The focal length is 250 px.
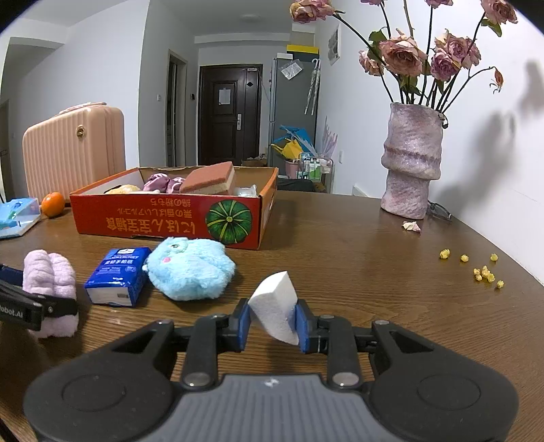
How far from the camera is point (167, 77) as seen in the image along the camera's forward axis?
276.8cm

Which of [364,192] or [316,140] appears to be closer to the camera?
[364,192]

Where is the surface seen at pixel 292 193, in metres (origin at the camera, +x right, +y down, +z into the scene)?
(0.047, -0.126, 0.600)

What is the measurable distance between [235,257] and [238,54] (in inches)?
193.61

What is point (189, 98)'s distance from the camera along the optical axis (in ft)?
12.24

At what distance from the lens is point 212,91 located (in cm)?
403.5

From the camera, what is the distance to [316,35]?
8.154 ft

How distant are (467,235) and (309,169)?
1.57 meters

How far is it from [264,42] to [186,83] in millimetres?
1637

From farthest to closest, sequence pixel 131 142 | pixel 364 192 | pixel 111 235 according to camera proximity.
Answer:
pixel 131 142 → pixel 364 192 → pixel 111 235

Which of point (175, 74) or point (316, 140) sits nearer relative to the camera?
point (316, 140)

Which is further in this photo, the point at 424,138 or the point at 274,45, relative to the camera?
the point at 274,45

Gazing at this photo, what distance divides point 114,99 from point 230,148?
2666mm

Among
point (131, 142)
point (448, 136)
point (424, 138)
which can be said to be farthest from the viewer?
point (131, 142)

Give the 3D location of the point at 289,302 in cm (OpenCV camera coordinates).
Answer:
(0.9, 3.1, 13.5)

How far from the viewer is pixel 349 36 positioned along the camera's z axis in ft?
4.35

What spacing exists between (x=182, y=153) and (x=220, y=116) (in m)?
1.20

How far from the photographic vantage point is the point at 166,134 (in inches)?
125.28

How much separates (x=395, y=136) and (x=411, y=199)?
0.14 metres

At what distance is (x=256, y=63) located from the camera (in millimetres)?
3781

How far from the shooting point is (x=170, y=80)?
3.00 meters

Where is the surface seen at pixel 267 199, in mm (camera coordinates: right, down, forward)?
(-7, -65, 351)

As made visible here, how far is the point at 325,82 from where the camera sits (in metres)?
2.20
